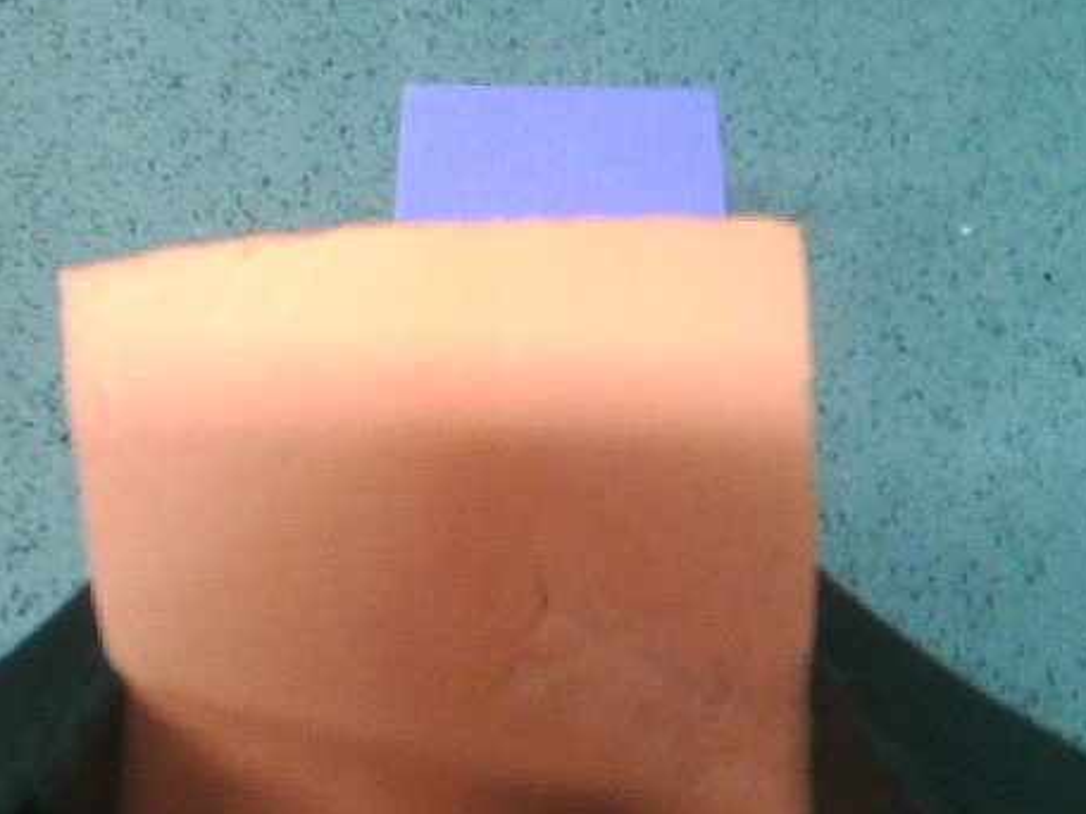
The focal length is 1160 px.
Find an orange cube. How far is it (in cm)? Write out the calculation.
Location: (441, 570)
Opposite edges: (93, 595), (815, 583)
Size in pixels = sqrt((815 - 93)^2 + (595 - 583)^2) = 722 px
Real size: about 5.3 cm
Distance = focal length * real size / size in pixels = 1160 * 5.3 / 722 = 8.5 cm
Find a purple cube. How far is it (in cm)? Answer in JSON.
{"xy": [565, 153], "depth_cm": 21.9}
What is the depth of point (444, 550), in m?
0.085
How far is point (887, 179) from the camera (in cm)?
28.7
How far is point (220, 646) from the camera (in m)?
0.085
